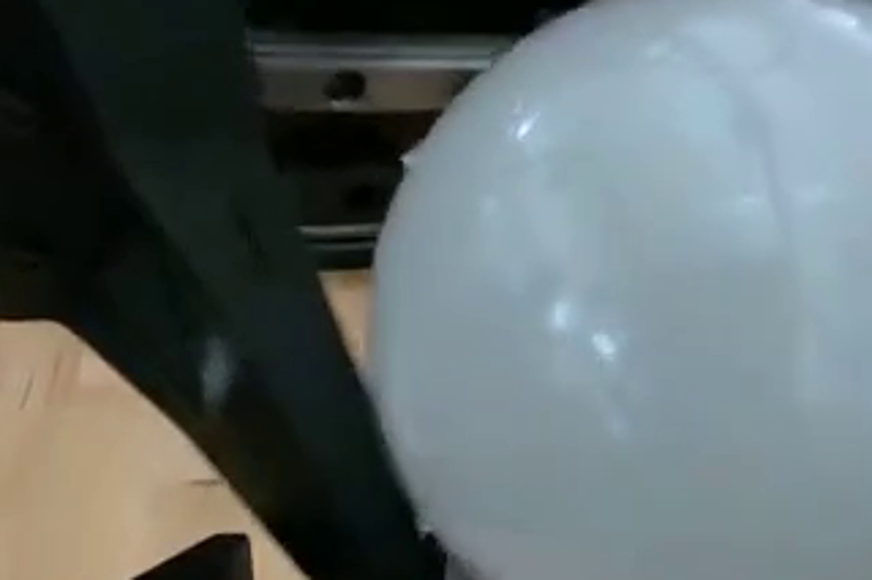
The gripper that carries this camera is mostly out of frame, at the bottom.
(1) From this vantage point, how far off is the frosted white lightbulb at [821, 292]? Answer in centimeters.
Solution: 6.4
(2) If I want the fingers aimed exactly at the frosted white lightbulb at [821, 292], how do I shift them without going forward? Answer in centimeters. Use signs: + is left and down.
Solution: (-1.8, -4.2)
